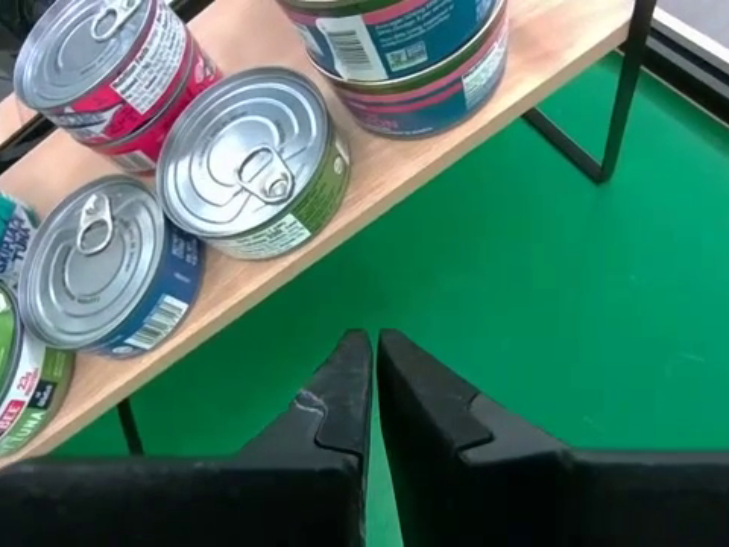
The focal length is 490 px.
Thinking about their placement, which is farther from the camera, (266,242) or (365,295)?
(365,295)

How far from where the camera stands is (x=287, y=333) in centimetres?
38.2

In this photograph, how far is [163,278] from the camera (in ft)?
0.69

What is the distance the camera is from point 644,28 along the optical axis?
0.22m

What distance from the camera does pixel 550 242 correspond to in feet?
1.13

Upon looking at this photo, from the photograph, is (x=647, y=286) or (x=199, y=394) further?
(x=199, y=394)

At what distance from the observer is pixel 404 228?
383mm

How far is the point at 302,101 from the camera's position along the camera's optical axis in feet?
0.70

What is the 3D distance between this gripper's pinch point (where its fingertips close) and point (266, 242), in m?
0.11

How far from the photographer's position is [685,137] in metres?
0.34

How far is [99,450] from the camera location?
0.40 m

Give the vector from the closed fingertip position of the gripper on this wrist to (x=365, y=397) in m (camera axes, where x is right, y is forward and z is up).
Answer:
(-0.004, -0.037, 0.000)

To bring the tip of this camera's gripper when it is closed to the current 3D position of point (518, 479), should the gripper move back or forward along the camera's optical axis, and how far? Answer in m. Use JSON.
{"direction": "back", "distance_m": 0.065}

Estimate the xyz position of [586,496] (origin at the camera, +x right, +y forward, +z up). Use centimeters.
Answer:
(1.6, 3.7, -1.6)

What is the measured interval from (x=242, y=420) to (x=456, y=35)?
0.30m

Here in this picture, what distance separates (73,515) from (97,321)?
0.20 metres

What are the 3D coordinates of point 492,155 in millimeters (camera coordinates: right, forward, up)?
(97, 381, 90)

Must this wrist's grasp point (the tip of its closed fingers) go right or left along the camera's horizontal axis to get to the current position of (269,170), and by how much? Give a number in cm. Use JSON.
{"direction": "left", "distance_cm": 4.4}

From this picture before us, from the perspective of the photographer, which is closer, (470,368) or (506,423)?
(506,423)

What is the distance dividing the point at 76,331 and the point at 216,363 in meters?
0.19

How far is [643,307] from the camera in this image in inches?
12.28

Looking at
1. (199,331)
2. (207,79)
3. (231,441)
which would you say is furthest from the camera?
(231,441)

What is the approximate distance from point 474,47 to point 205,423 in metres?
0.32

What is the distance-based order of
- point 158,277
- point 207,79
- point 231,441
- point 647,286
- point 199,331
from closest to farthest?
point 158,277 → point 199,331 → point 207,79 → point 647,286 → point 231,441

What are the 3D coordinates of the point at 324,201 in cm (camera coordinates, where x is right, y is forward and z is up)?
(-1.8, 21.2, 3.1)

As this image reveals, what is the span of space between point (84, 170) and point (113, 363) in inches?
5.06

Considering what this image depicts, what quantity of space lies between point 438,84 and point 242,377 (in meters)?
0.27
